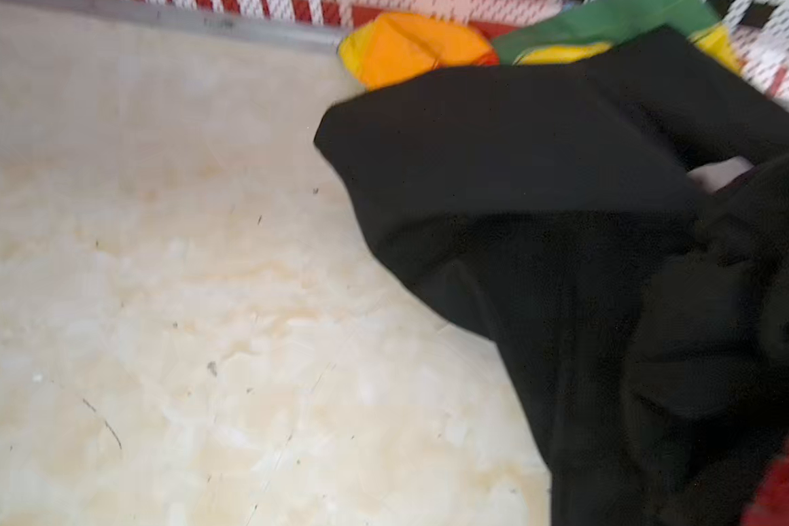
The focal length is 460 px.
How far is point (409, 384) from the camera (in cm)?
30.2
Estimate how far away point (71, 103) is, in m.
0.41
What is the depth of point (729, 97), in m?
0.29
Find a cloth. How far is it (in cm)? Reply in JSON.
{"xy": [398, 47], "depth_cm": 35.8}
